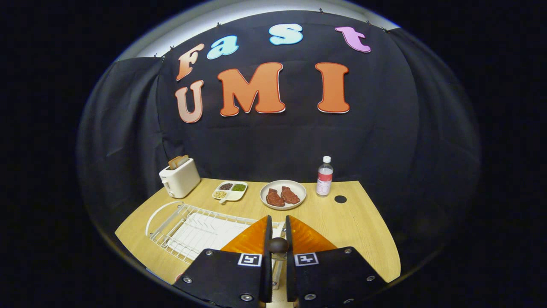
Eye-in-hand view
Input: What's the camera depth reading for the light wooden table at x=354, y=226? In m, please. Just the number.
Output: 0.356
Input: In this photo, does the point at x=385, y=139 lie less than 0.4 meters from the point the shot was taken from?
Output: no
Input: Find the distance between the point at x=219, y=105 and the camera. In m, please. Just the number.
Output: 0.657
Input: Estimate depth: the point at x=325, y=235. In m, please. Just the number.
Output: 0.349
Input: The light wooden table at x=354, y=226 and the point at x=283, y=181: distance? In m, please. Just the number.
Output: 0.388
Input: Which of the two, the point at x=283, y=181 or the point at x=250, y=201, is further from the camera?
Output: point at x=283, y=181
